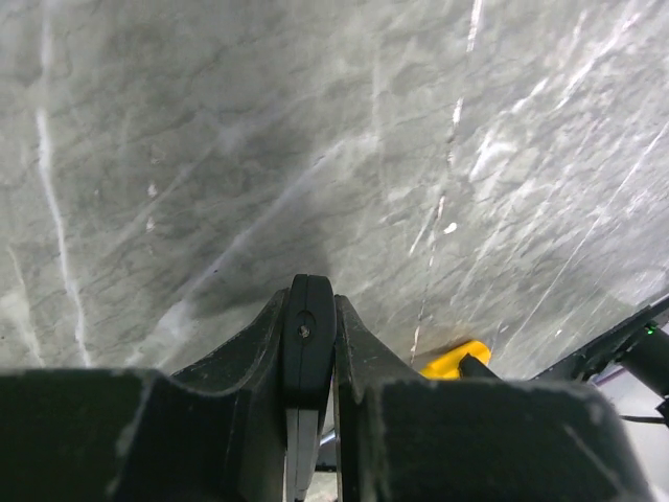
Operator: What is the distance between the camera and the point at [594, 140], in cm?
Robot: 20.1 cm
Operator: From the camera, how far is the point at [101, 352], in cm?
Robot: 12.9 cm
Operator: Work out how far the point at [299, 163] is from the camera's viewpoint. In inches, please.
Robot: 4.9 in
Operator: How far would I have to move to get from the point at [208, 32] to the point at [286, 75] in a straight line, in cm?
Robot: 2.2 cm
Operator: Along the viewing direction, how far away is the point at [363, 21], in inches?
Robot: 4.3 in
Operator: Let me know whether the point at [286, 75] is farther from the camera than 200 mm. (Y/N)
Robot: N
